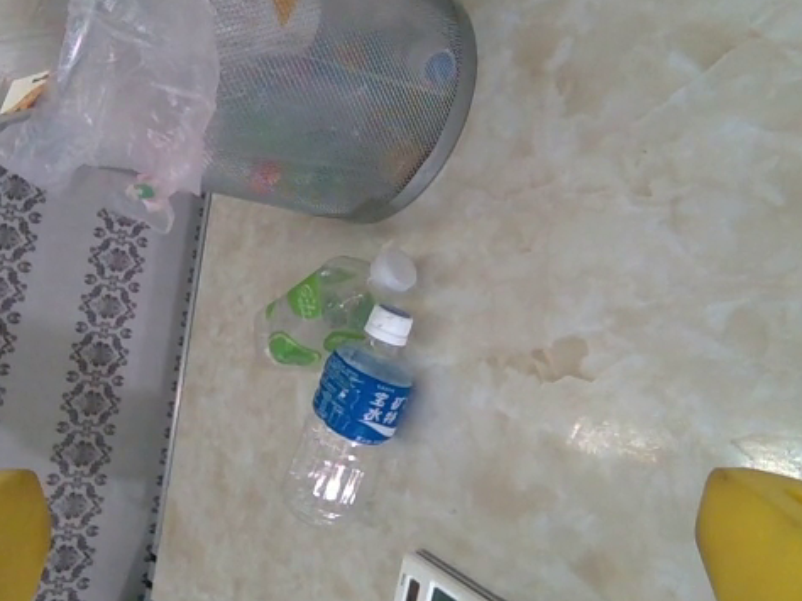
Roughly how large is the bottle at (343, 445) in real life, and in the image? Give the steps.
Physical span ≈ 16.9 cm
Edge pixels: (317, 524), (392, 306)
Apparent span = √((392 − 317)² + (524 − 306)²) = 231 px
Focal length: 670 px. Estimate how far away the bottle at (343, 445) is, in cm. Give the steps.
Depth = focal length × physical span / apparent span = 670 × 16.9 / 231 = 49.0 cm
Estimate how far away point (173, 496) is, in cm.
74.3
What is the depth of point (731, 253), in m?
0.337
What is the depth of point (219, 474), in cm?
67.9
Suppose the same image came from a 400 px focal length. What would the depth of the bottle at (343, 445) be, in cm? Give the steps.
Depth = focal length × physical span / apparent span = 400 × 16.9 / 231 = 29.3 cm
